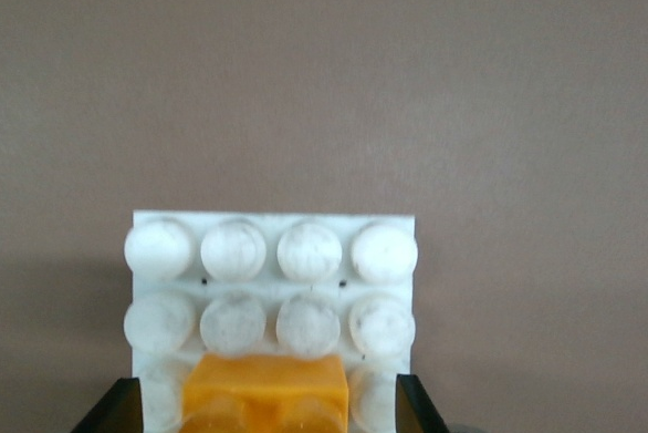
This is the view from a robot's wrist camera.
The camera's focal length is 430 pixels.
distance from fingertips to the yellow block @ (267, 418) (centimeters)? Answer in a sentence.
Right now, the yellow block @ (267, 418) is 1.4 centimeters from the gripper tips.
